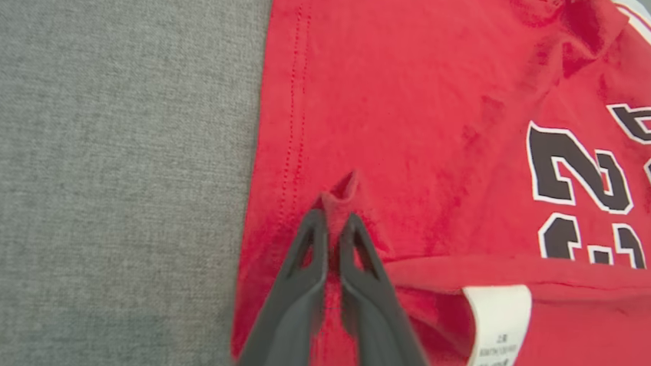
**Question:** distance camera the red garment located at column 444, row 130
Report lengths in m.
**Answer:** 0.174

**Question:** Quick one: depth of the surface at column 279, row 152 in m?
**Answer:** 0.140

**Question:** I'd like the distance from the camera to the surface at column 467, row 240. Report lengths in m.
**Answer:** 0.161

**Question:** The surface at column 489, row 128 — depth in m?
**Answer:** 0.181

